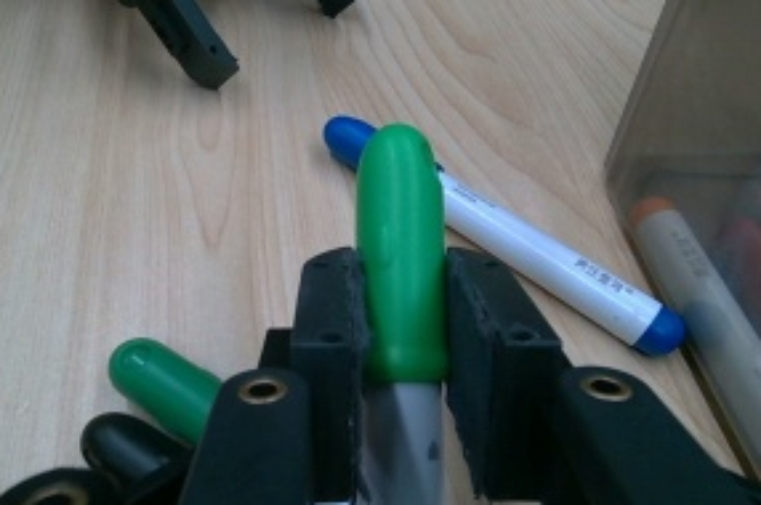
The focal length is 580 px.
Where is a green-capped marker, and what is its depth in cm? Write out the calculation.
Location: (171, 386)
Endpoints: (147, 411), (180, 356)
Apparent span = √((180 − 147)² + (411 − 356)²) = 64 px
True span ≈ 1.5 cm
Depth = focal length × true span ÷ apparent span = 580 × 1.5 ÷ 64 = 13.6 cm
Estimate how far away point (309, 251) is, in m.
0.190
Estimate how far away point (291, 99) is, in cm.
24.0
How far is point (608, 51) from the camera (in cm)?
28.0
